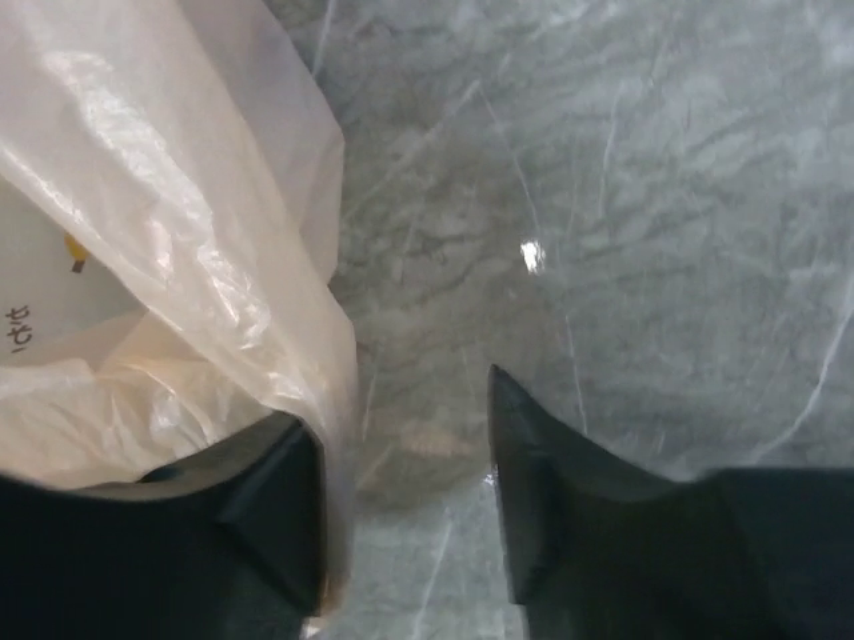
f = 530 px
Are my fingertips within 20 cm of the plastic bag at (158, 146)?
Yes.

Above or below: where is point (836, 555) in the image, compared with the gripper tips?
Below.

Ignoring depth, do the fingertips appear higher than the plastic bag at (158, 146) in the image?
No.

